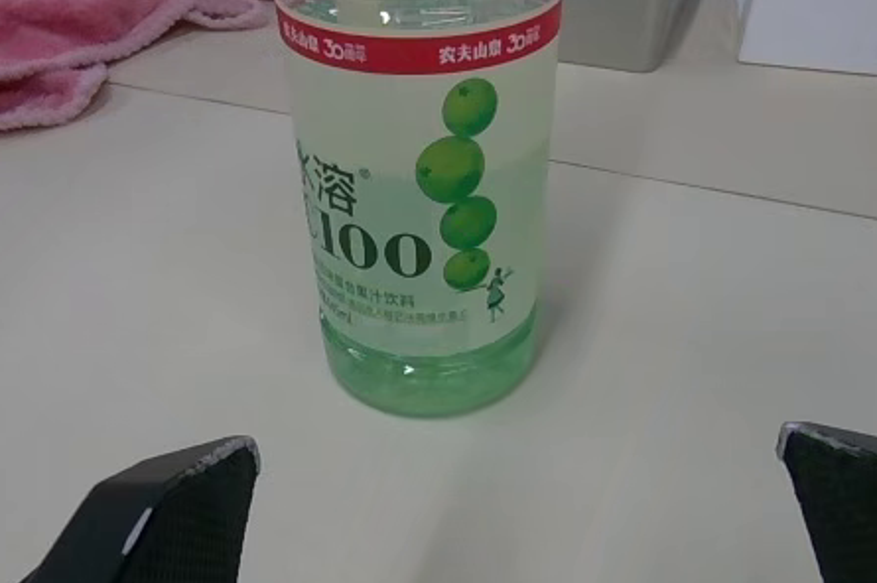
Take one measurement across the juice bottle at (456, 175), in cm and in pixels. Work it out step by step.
Actual span ≈ 5.7 cm
Edge pixels: (300, 175), (546, 175)
Span in pixels = 546 − 300 = 246 px
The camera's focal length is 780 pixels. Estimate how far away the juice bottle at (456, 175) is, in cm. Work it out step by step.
Depth = focal length × actual span / span in pixels = 780 × 5.7 / 246 = 18.1 cm
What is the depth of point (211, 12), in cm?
43.3
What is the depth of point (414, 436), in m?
0.210
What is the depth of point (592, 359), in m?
0.231
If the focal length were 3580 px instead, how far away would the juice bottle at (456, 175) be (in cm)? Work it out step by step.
Depth = focal length × actual span / span in pixels = 3580 × 5.7 / 246 = 83.0 cm
